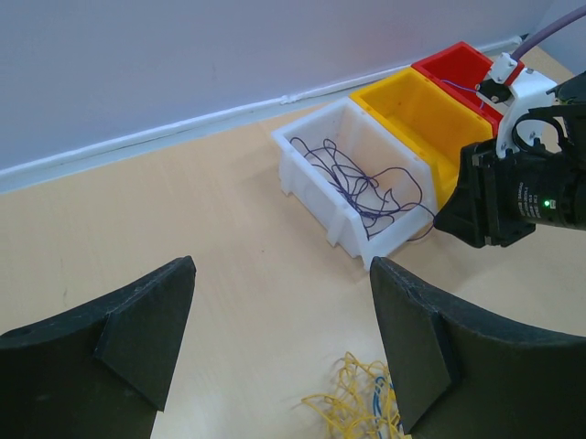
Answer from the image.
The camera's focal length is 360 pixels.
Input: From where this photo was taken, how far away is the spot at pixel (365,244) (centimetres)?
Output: 37
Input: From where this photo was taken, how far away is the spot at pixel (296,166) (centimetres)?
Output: 40
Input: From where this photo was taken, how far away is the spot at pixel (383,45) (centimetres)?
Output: 57
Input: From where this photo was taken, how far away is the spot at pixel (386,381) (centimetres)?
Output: 35
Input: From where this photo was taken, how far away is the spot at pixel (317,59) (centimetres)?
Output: 53
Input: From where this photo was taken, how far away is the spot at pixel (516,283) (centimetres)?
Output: 42
